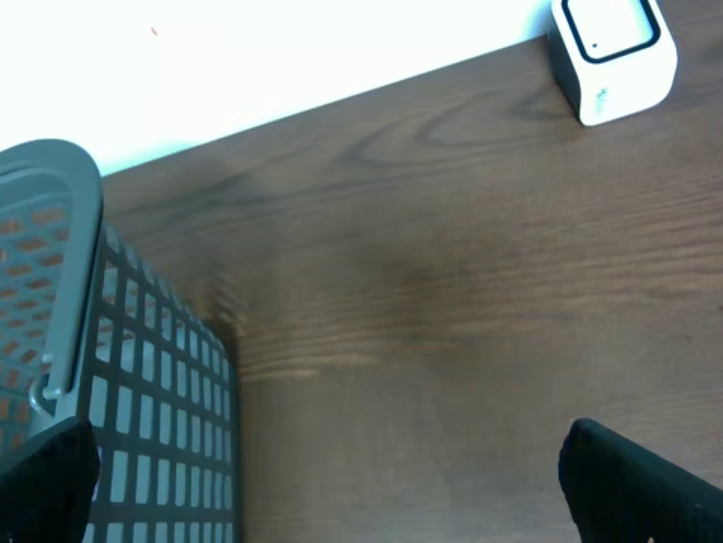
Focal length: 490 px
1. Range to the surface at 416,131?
The surface at 416,131 sits about 59.4 centimetres away.
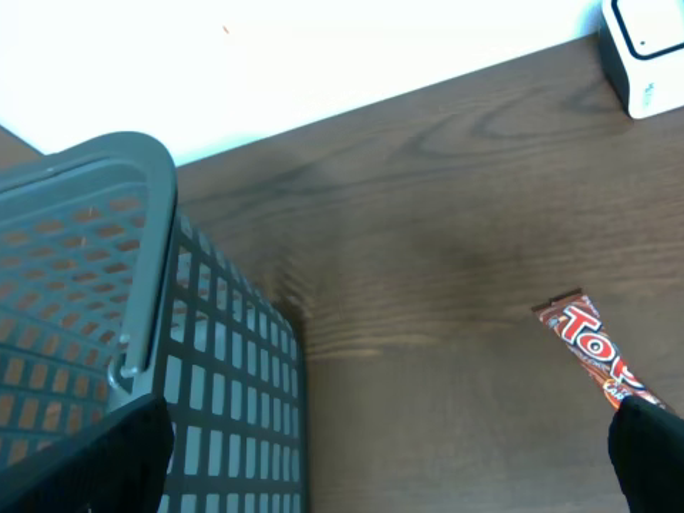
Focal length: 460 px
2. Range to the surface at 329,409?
The surface at 329,409 sits about 48.3 centimetres away.
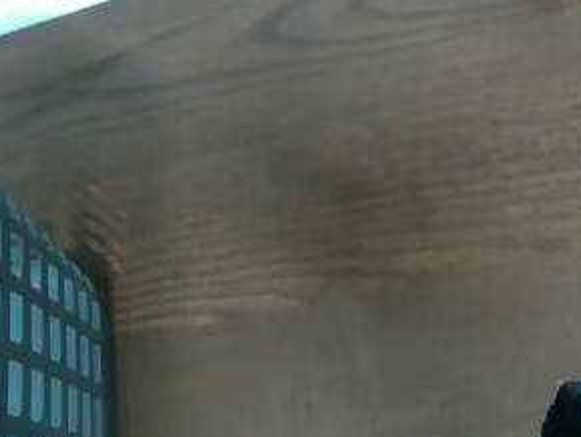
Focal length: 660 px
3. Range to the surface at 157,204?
The surface at 157,204 sits about 54.3 centimetres away.
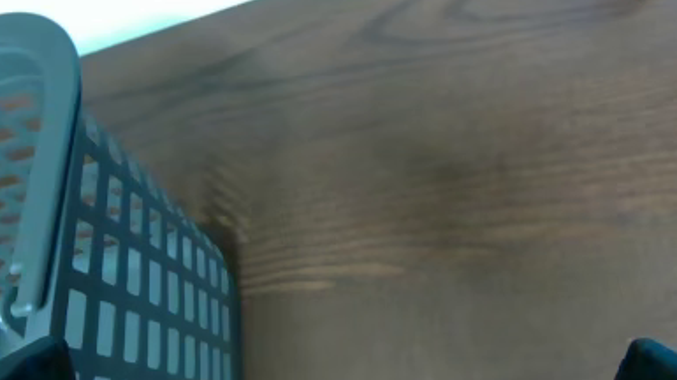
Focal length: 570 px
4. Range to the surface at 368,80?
The surface at 368,80 sits about 57.0 centimetres away.
